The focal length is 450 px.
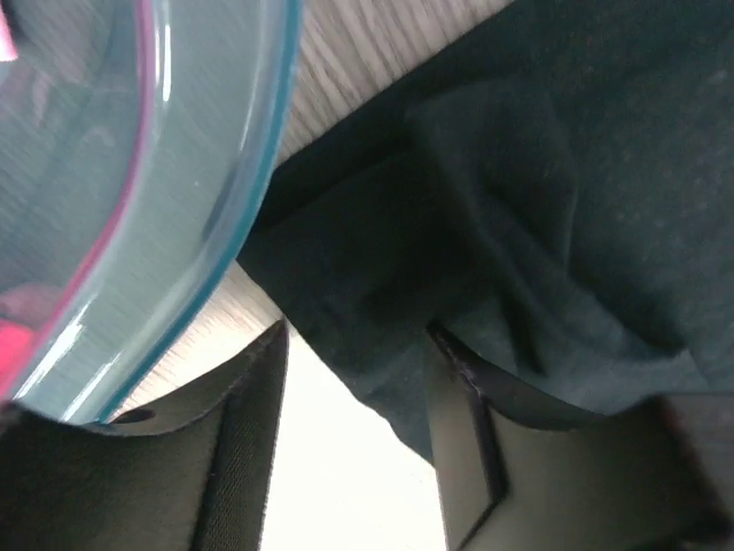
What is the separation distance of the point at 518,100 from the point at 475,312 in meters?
0.06

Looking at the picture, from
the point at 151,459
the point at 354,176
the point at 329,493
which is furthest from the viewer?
the point at 329,493

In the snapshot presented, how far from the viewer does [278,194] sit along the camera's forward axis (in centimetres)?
12.0

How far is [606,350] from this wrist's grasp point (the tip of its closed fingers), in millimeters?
84

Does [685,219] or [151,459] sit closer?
[151,459]

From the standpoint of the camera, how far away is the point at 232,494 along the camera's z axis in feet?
0.27

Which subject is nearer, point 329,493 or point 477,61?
point 477,61

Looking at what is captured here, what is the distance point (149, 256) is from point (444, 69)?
3.68 inches

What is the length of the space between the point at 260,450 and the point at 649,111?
0.13m

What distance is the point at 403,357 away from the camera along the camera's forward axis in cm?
15.3

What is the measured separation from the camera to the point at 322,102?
11.2 centimetres

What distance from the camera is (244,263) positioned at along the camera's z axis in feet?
0.43

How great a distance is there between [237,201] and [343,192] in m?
0.03

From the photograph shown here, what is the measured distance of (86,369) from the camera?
147 mm

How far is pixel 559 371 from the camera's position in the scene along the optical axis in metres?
0.15

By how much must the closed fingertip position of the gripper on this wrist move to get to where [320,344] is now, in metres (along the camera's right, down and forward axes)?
(-0.012, 0.004, 0.000)

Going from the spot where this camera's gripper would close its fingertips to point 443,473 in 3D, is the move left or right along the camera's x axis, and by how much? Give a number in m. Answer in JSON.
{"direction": "right", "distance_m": 0.022}

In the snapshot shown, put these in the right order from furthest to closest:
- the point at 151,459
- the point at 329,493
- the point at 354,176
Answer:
the point at 329,493, the point at 354,176, the point at 151,459

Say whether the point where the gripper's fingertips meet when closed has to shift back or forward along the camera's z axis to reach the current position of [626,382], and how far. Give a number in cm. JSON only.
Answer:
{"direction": "forward", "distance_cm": 1.9}

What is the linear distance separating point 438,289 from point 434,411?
36 millimetres

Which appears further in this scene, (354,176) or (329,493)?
(329,493)

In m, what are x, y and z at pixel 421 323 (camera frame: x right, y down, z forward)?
(0.017, 0.014, 0.144)

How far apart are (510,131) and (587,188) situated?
1.28 inches

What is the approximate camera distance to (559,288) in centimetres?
13.8

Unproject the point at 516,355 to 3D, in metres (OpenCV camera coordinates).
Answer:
(0.050, 0.026, 0.152)

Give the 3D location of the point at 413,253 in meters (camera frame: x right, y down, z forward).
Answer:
(0.013, -0.007, 0.132)

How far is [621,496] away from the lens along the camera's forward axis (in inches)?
1.71
